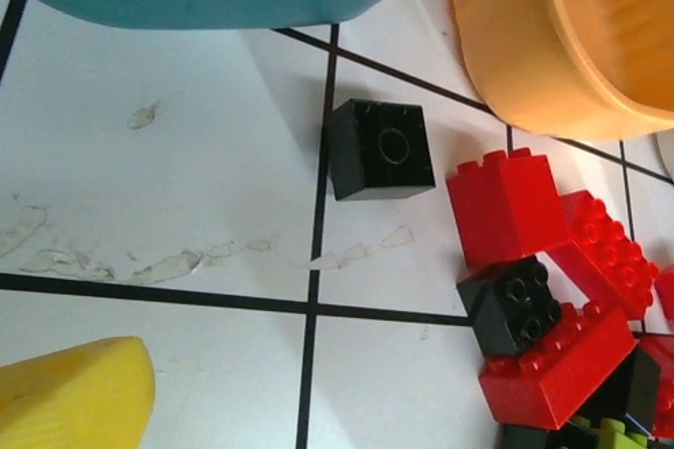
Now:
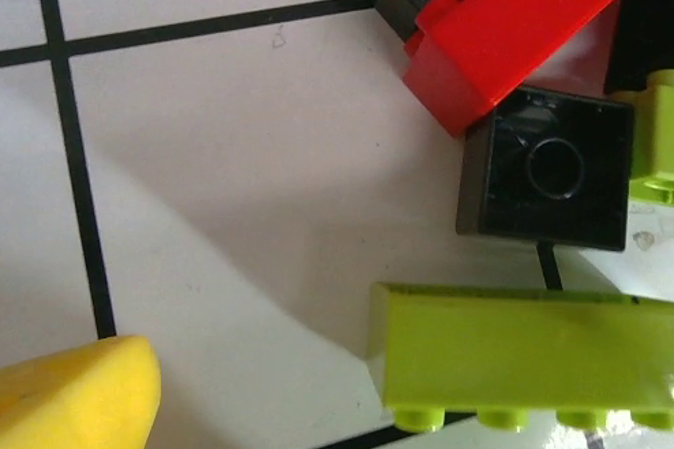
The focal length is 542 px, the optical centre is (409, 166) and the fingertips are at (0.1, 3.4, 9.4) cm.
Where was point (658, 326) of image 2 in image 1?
out of view
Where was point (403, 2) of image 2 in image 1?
[505, 343]
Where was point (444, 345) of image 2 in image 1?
out of view
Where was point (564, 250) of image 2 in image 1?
out of view
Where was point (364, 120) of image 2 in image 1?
[456, 399]
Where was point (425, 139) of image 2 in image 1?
[482, 419]
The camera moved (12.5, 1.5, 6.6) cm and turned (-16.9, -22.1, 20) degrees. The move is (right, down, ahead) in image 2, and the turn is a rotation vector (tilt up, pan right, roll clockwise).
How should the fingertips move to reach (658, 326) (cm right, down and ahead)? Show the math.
Same point in image 1: out of view, so can't triangulate
Depth ~ 10.5 cm
Right of the camera = (x - centre x) * depth / focal length = (658 - 409) * 10.5 / 542 = 4.8 cm
Down from the camera = (y - centre y) * depth / focal length = (326 - 166) * 10.5 / 542 = 3.1 cm
From the fingertips = (right, down, depth) - fingertips = (4.8, 3.1, 10.5) - (0.1, 3.4, 9.4) = (4.7, -0.3, 1.1) cm
Between the fingers? maybe
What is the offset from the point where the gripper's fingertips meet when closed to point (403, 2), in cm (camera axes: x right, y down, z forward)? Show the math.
Same point in image 1: (505, 343)
Lens distortion: small
Without the rotation = (505, 343) rotated by (16.9, 22.1, -20) degrees = (773, 106)
Disparity in x = 773 - 403 = 370 px
Pixels from centre = 773 - 409 = 364 px
Depth = (focal length * move right - pixels from centre * move ahead) / disparity = (542 * 12.5 - 364 * 6.6) / 370 = (6775 - 2402.4) / 370 = 4372.6 / 370 = 11.8 cm
Right of the camera = (x - centre x) * depth / focal length = (403 - 409) * 11.8 / 542 = -0.1 cm
Down from the camera = (y - centre y) * depth / focal length = (2 - 166) * 11.8 / 542 = -3.6 cm
From the fingertips = (right, down, depth) - fingertips = (-0.1, -3.6, 11.8) - (0.1, 3.4, 9.4) = (-0.2, -7.0, 2.4) cm
Between the fingers? no
